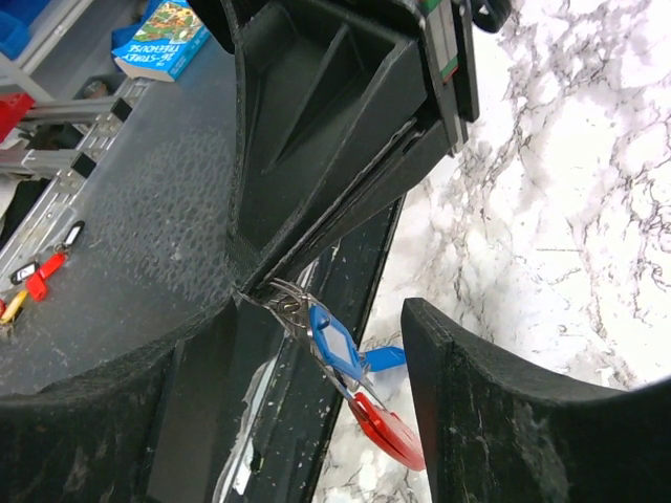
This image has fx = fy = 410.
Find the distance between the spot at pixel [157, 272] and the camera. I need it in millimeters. 473 mm
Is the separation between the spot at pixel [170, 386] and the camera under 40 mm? Nope
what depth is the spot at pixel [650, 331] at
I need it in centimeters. 27.6 cm
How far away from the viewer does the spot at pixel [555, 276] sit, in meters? 0.317 m
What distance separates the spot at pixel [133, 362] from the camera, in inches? 3.5 in
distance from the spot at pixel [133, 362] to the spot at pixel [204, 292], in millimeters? 357 mm
